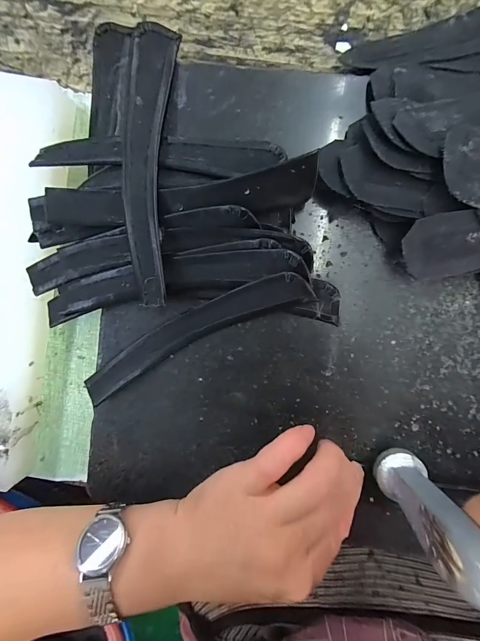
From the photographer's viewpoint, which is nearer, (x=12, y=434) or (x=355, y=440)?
(x=355, y=440)

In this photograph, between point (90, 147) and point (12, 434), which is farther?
point (12, 434)

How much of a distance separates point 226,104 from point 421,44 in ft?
0.420

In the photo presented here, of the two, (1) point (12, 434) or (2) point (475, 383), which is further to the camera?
(1) point (12, 434)

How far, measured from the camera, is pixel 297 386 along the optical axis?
201 mm

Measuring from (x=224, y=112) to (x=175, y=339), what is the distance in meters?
0.147

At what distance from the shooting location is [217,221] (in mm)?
180

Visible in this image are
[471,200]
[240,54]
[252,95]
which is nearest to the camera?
[471,200]

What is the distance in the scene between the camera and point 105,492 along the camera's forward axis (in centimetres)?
21.7

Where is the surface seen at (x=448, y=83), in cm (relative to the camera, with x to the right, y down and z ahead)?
(12.0, -13.7, 17.2)

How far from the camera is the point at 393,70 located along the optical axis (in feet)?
0.573

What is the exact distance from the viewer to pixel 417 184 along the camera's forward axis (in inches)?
6.52

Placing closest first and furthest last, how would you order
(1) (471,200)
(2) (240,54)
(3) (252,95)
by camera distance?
(1) (471,200), (3) (252,95), (2) (240,54)

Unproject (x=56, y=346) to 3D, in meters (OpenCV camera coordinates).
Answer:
(-0.147, 0.021, 0.240)

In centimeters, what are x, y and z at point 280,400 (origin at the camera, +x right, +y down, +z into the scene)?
(2.8, 5.4, 20.2)

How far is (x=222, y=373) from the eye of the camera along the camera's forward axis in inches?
7.93

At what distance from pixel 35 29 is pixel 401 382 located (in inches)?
14.19

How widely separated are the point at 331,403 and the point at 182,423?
10.3cm

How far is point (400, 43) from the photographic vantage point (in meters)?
0.190

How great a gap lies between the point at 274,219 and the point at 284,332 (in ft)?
0.236

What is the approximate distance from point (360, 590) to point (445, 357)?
218 mm

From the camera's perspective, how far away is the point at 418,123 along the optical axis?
157 mm

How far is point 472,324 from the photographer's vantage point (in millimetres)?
189
